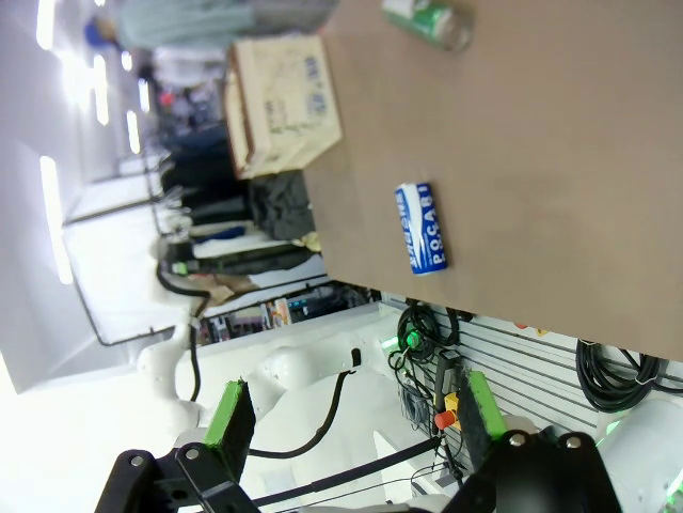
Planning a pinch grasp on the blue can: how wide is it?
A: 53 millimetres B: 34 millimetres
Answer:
A: 53 millimetres
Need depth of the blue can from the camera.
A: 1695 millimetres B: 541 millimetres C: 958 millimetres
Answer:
B: 541 millimetres
